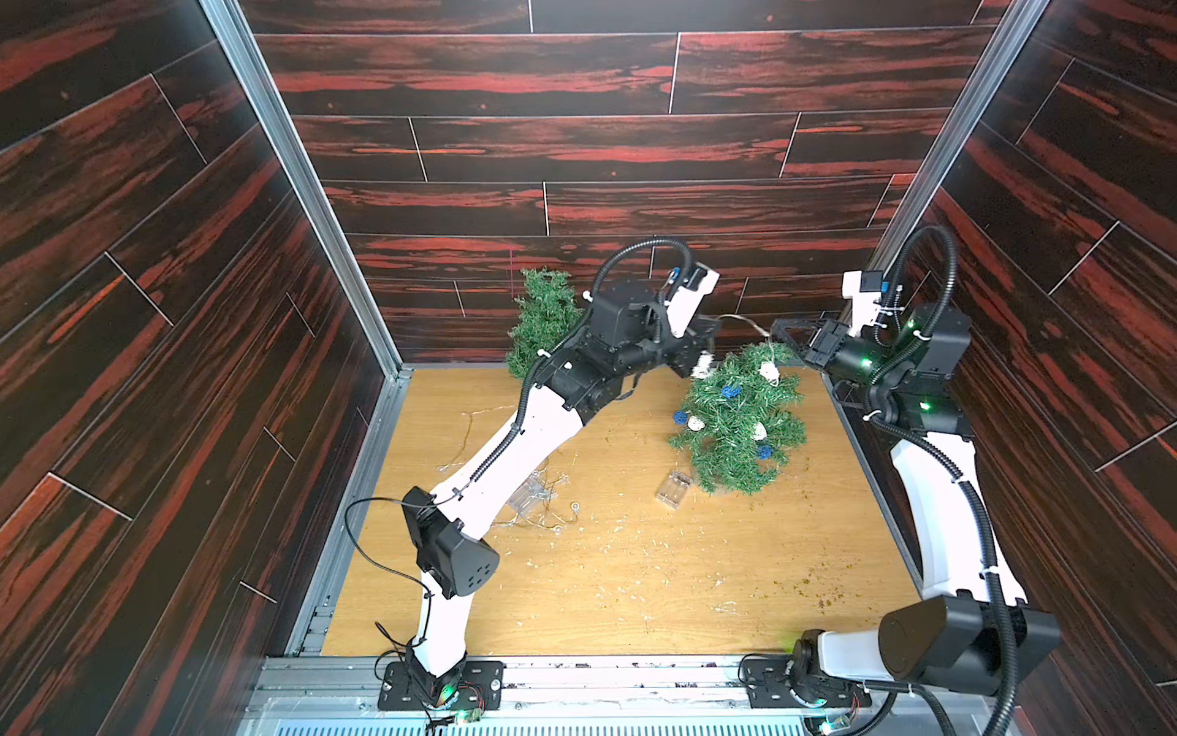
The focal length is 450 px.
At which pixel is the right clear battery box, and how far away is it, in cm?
(675, 485), 98.4 cm
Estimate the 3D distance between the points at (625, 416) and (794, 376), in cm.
43.8
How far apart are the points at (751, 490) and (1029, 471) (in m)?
0.399
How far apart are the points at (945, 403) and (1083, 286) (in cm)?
30.6
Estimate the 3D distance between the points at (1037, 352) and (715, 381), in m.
0.458
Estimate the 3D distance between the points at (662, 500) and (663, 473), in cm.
7.0
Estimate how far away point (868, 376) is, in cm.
59.5
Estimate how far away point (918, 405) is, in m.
0.515
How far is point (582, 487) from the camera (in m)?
0.988
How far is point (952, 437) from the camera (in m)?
0.492
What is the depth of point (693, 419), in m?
0.850
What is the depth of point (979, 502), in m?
0.448
